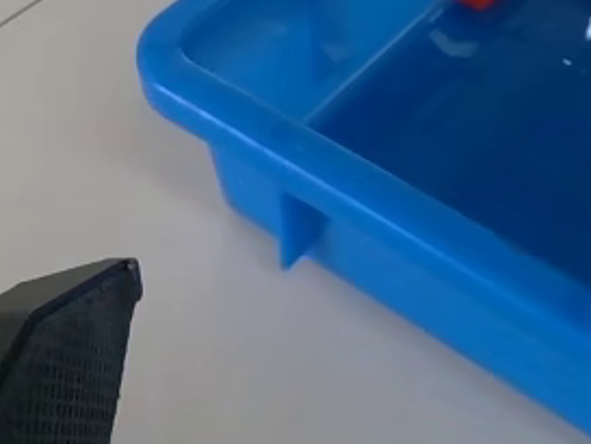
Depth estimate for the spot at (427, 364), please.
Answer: About 20.9 centimetres
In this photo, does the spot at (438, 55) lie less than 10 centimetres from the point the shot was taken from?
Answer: No
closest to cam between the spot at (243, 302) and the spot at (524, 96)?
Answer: The spot at (243, 302)
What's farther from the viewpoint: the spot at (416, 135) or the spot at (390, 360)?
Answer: The spot at (416, 135)
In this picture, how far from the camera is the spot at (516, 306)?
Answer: About 15.4 centimetres
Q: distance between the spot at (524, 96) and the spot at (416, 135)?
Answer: About 3.8 centimetres
